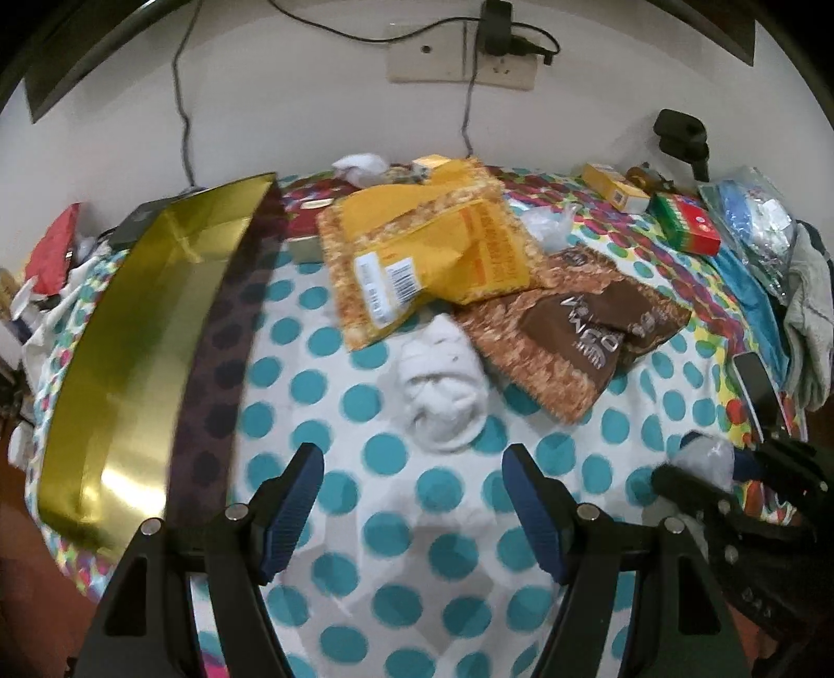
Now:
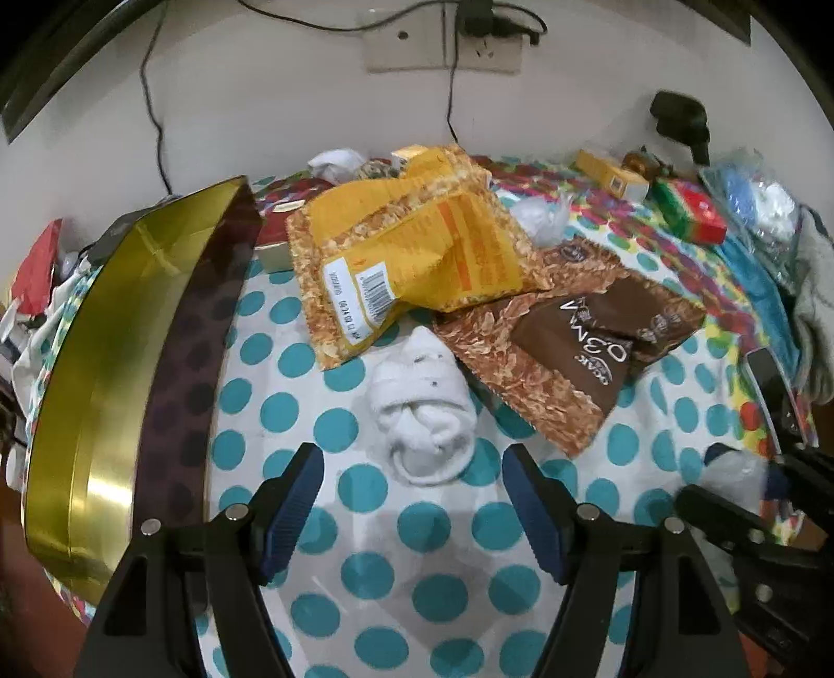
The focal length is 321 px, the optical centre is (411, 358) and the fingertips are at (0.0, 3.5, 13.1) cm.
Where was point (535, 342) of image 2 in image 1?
[539, 330]
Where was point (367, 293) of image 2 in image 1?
[395, 283]
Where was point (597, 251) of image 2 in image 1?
[596, 257]
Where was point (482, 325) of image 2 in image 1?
[494, 316]
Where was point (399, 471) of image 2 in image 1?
[419, 438]
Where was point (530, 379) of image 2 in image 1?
[534, 361]
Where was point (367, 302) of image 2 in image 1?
[395, 291]
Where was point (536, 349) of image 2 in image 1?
[540, 336]
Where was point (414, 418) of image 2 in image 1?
[437, 389]
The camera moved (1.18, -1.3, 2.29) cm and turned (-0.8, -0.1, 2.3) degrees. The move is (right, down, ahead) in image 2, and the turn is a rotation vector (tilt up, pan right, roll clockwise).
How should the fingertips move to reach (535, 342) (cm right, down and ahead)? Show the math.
In image 1: (539, 330)
Lens distortion: small
Without the rotation = (539, 330) rotated by (0.8, 0.1, -2.3) degrees = (539, 320)
Shift in y = 320 − 342 = -22 px
Pixels from centre = 320 − 358 = -38 px
Depth = (focal length × move down − pixels from centre × move ahead) ÷ shift = (321 × (-1.3) − (-38) × 2.29) ÷ (-22) = (-417.3 − (-87.02)) ÷ (-22) = -330.28 ÷ (-22) = 15.0 cm
Right of the camera ≈ 6.1 cm
Down from the camera ≈ -0.8 cm
Offset = (right, down, depth) − fingertips = (6.1, -0.8, 15.0) − (0.0, 3.5, 13.1) = (6.1, -4.3, 1.9) cm
Between the fingers? no
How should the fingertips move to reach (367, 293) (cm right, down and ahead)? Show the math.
In image 1: (395, 283)
Lens distortion: small
Without the rotation = (395, 283) rotated by (0.8, 0.1, -2.3) degrees = (392, 279)
Shift in x = 392 − 367 = 25 px
Pixels from centre = 392 − 411 = -19 px
Depth = (focal length × move right − pixels from centre × move ahead) ÷ shift = (321 × 1.18 − (-19) × 2.29) ÷ 25 = (378.78 − (-43.51)) ÷ 25 = 422.29 ÷ 25 = 16.9 cm
Right of the camera = (x − centre x) × depth ÷ focal length = (367 − 411) × 16.9 ÷ 321 = -2.3 cm
Down from the camera = (y − centre y) × depth ÷ focal length = (293 − 358) × 16.9 ÷ 321 = -3.4 cm
Offset = (right, down, depth) − fingertips = (-2.3, -3.4, 16.9) − (0.0, 3.5, 13.1) = (-2.3, -6.9, 3.8) cm
Between the fingers? no
